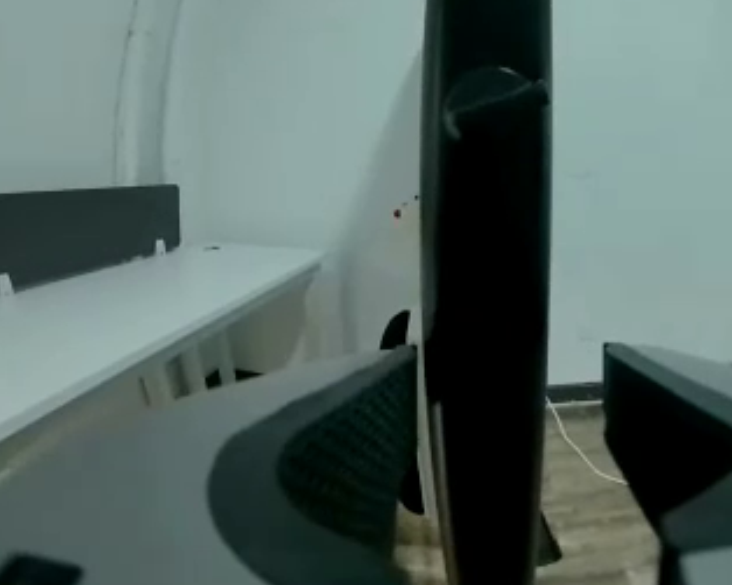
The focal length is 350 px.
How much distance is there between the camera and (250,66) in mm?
1433

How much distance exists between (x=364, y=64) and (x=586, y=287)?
1333mm

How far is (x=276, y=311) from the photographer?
1.76 meters

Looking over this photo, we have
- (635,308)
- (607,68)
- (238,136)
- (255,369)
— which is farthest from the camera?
(255,369)

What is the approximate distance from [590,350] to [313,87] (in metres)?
1.67

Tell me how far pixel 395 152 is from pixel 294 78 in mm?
559

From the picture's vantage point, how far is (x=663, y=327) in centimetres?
124.7

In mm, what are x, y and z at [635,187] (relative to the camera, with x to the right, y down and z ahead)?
(1058, -371, 1085)

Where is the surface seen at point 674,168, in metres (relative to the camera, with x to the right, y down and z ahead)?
(1.234, -0.440, 0.995)

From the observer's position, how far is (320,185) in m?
1.50

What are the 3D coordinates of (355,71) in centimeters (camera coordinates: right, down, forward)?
(-10.1, -87.4, 129.4)

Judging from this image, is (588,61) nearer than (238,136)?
Yes

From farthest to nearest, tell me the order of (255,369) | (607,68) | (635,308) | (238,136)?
(255,369), (238,136), (635,308), (607,68)

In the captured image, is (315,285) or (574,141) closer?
(574,141)

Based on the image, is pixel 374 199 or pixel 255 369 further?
pixel 255 369

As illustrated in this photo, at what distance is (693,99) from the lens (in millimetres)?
856

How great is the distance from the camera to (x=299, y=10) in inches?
50.68

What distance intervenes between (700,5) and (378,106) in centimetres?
154.5

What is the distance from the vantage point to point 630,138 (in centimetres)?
102.1

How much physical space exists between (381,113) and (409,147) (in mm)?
186

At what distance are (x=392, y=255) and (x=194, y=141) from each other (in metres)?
1.02

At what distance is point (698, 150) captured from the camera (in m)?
0.93

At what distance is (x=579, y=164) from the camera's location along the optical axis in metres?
1.13
